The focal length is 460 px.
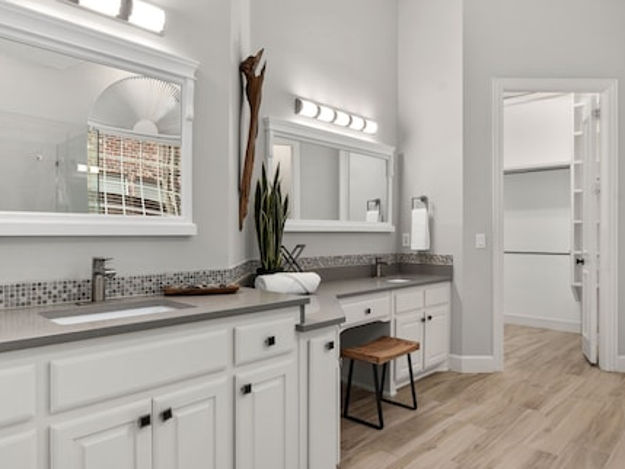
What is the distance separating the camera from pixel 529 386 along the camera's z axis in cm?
332

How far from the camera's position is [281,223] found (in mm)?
2708

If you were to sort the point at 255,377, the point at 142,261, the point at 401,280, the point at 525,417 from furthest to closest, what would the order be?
the point at 401,280 > the point at 525,417 > the point at 142,261 > the point at 255,377

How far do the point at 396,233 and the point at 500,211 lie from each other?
0.88m

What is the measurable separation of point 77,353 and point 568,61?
3955mm

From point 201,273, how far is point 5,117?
3.40ft

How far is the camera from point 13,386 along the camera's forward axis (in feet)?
3.85

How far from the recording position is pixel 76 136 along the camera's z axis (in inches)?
73.5

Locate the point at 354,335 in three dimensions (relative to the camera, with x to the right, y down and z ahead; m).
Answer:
(0.30, 0.72, 3.26)

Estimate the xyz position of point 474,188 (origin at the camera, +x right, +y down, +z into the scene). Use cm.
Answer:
(129, -37, 362)

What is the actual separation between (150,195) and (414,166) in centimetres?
248

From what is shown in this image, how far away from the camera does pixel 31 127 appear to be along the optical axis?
5.72 feet

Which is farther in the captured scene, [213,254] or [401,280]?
[401,280]

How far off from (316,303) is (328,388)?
0.46 metres

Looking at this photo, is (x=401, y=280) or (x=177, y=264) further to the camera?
(x=401, y=280)

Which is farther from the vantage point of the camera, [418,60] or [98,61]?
[418,60]

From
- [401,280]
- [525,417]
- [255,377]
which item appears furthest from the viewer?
[401,280]

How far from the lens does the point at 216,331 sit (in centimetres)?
160

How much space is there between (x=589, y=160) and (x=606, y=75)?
0.69 m

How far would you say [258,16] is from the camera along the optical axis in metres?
2.80

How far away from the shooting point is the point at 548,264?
202 inches

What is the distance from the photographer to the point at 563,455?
2326mm

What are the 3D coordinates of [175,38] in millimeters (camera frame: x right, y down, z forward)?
(-659, -946, 2202)
